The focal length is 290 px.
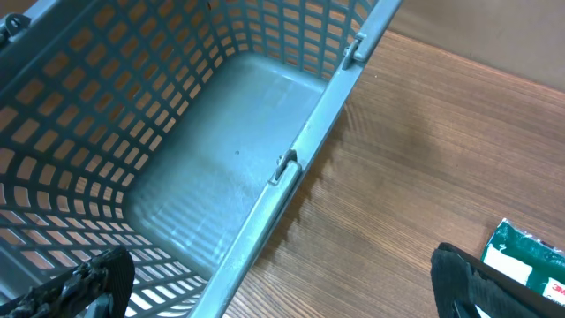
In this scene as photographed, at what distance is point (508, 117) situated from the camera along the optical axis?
47.3cm

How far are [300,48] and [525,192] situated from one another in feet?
1.334

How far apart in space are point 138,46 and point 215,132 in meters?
0.171

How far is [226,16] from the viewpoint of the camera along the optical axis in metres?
0.448

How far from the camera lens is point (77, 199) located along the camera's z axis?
358mm

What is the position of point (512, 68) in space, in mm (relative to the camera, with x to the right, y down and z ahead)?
(400, -160, 496)

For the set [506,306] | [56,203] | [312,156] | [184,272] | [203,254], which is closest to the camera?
[506,306]

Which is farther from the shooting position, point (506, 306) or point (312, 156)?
point (312, 156)

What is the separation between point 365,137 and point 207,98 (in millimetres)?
280

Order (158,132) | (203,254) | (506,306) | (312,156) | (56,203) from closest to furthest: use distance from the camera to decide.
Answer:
1. (506,306)
2. (312,156)
3. (56,203)
4. (203,254)
5. (158,132)

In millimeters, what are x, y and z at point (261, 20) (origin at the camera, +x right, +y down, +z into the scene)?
(-34, -215, 441)

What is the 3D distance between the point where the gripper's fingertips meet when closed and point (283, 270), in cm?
35.0

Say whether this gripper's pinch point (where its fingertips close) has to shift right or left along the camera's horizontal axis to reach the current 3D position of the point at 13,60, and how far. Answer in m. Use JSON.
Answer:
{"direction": "left", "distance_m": 0.245}

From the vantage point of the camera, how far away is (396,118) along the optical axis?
49.2cm

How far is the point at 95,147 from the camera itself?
0.369m

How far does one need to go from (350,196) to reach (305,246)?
0.105m

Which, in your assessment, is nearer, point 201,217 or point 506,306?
point 506,306

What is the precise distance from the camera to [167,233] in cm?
43.4

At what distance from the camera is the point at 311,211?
1.469 ft

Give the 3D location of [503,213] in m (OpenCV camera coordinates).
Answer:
(0.326, 0.079, 0.420)

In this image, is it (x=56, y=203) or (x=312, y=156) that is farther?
(x=56, y=203)

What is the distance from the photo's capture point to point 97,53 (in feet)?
1.052

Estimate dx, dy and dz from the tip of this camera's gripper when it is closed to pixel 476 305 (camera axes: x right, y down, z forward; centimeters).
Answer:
(5.3, 0.6, -1.9)

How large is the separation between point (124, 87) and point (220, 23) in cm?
18.2

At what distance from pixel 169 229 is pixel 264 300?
17.6 centimetres

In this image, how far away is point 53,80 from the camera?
0.963 ft

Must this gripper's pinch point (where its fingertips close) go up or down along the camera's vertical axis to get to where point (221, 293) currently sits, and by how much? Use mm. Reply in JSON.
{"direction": "down", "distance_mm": 42}
